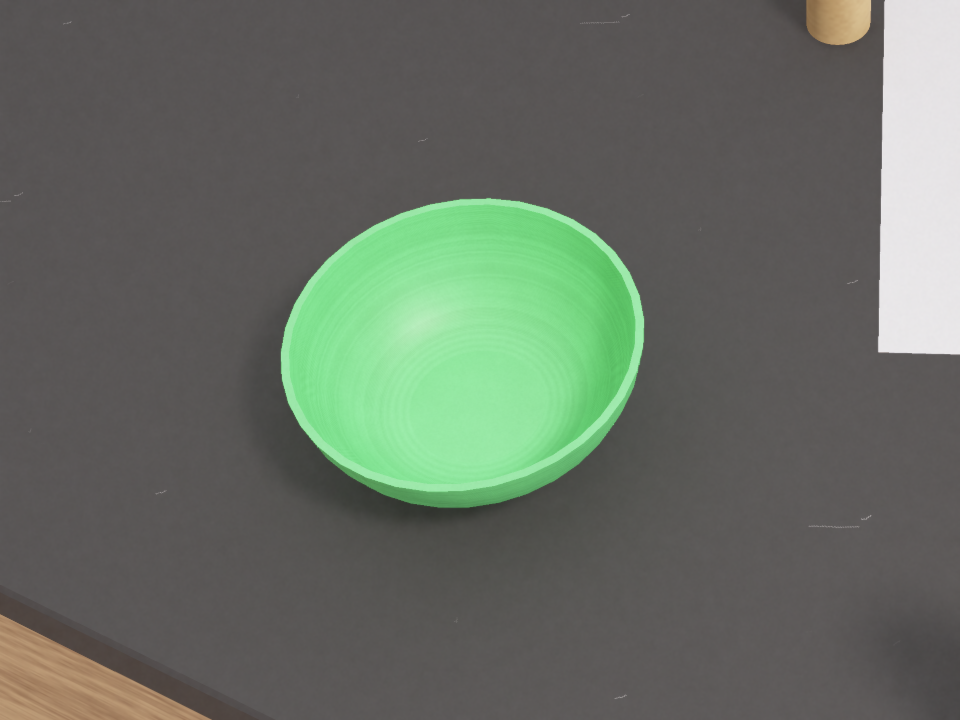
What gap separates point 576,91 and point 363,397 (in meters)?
0.183

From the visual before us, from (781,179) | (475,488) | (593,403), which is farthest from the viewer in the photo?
(781,179)

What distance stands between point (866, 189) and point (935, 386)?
0.100 metres

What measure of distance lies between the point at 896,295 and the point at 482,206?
16.3cm

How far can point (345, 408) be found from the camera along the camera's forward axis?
712mm

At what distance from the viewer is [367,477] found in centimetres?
65.3

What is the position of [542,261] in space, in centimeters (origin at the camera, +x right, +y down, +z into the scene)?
(2.4, -3.8, 72.7)

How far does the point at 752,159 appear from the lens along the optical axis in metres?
0.779

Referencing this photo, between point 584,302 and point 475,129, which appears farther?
point 475,129

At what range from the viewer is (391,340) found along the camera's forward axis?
2.409 ft

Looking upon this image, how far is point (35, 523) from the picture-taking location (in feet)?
2.360

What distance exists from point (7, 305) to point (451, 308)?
19.2 cm

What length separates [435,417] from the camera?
28.27 inches

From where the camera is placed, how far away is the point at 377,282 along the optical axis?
0.731m

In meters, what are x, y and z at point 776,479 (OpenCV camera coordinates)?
(0.107, 0.043, 0.686)

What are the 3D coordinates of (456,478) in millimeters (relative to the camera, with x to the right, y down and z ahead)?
(-9, 44, 699)

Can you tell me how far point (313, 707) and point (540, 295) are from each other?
183 millimetres

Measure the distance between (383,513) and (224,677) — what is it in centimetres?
8.4

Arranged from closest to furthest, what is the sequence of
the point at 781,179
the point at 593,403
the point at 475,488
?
the point at 475,488 → the point at 593,403 → the point at 781,179

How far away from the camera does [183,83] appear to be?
2.800ft

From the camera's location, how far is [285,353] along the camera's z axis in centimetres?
69.1

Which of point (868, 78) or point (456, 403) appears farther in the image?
point (868, 78)

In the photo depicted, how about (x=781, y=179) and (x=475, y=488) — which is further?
(x=781, y=179)
